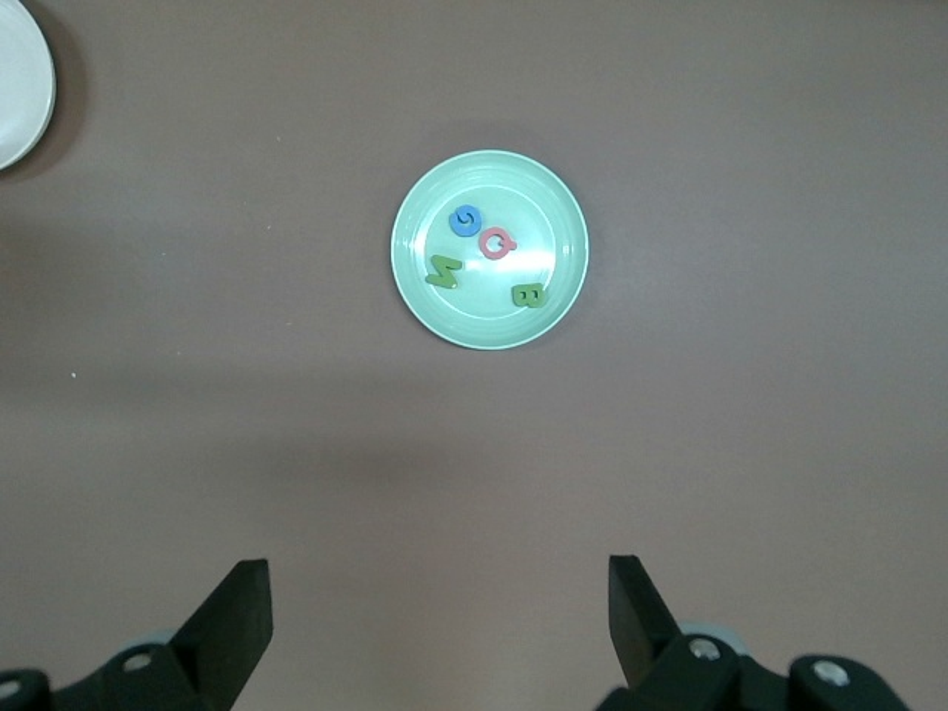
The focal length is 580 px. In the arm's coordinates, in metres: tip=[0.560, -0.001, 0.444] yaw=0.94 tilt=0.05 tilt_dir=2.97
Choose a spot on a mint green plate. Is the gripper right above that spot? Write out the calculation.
Mint green plate: pixel (492, 295)
Going straight down, the gripper lands at: (472, 384)
Gap right in the image ≈ 0.021 m
Gap up in the image ≈ 0.093 m
Image right, in the arm's axes = (cos(yaw), sin(yaw)) = (cos(0.94), sin(0.94)) = (0.590, 0.808)
Image up, in the arm's axes = (-sin(yaw), cos(yaw)) = (-0.808, 0.590)
Move = gap right × image right + gap up × image up = 0.021 × (0.590, 0.808) + 0.093 × (-0.808, 0.590) = (-0.063, 0.072) m
Target = tip + move = (0.560, -0.001) + (-0.063, 0.072) = (0.497, 0.071) m
Distance to move = √((-0.063)² + 0.072²) = 0.096 m
Lined up (within 0.02 m)? 0.096 ≥ 0.02, so no
